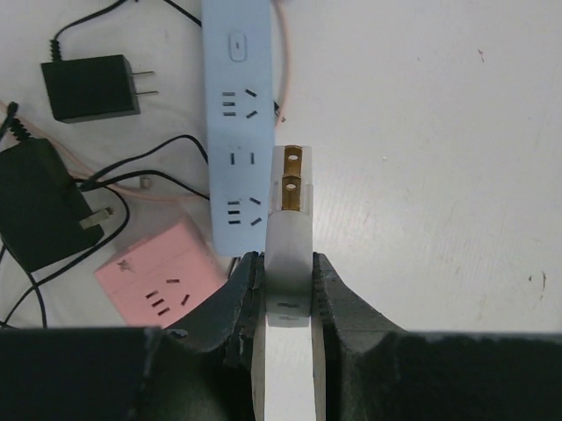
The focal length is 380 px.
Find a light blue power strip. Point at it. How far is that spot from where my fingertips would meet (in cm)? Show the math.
Where the fingertips would meet: at (288, 254), depth ≈ 14.9 cm
Light blue power strip: at (239, 105), depth ≈ 24.8 cm
Forward = object depth - fingertip depth = 24.8 - 14.9 = 9.9 cm
Right of the fingertips ≈ -3.3 cm
Down from the fingertips ≈ -8.6 cm
Total distance = sqrt(forward^2 + right^2 + down^2) = sqrt(9.9^2 + (-3.3)^2 + (-8.6)^2) = 13.5 cm
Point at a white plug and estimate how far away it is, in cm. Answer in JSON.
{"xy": [288, 235], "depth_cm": 12.5}
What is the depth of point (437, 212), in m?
0.332
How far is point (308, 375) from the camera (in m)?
0.326
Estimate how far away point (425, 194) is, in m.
0.327
